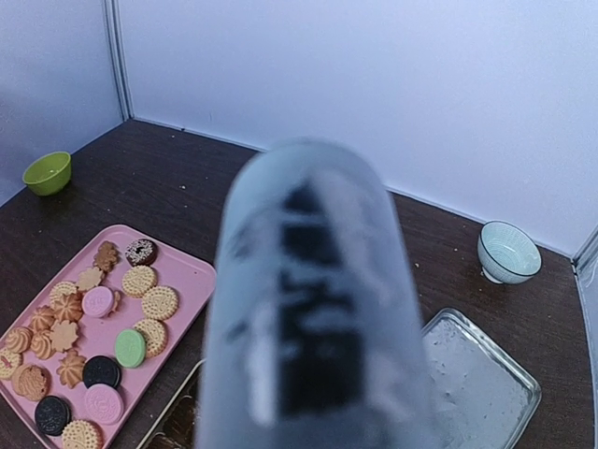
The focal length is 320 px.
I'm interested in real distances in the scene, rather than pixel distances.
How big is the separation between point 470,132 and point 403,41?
188mm

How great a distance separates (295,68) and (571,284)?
0.648m

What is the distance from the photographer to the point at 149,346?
30.3 cm

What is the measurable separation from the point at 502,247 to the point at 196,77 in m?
0.689

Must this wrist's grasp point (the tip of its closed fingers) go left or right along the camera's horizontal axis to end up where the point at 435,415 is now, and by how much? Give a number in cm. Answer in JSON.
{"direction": "right", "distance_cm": 14.1}

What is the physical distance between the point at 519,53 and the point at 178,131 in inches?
28.11

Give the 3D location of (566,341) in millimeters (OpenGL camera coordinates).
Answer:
(398, -181, -340)

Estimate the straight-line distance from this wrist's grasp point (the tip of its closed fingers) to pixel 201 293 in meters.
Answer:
0.315

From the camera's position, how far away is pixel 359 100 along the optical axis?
0.526 m

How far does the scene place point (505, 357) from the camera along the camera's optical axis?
0.323m

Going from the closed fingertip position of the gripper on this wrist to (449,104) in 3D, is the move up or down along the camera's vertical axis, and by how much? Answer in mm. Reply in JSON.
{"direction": "up", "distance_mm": 249}

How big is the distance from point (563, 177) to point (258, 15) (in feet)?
2.060

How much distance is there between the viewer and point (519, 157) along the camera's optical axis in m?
0.454

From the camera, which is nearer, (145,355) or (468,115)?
(145,355)

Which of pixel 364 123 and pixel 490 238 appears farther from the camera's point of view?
pixel 364 123

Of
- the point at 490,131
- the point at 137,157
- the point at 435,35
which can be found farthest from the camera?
the point at 137,157

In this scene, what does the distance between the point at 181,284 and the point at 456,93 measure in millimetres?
503

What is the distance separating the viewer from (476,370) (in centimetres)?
31.7

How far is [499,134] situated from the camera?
17.72 inches

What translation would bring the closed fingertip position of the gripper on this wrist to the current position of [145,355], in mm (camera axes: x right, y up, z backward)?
(-174, -91, -203)

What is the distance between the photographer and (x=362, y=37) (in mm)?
455

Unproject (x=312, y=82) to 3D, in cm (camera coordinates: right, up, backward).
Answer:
(1.6, 25.3, -53.9)

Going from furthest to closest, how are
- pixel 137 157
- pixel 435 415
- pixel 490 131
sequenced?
pixel 137 157, pixel 490 131, pixel 435 415

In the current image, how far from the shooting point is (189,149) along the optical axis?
2.095 ft

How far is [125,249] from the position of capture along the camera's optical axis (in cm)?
41.4

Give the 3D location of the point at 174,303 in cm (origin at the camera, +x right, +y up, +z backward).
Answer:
(-15.5, -9.7, -35.0)

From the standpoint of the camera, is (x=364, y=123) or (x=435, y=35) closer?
(x=435, y=35)
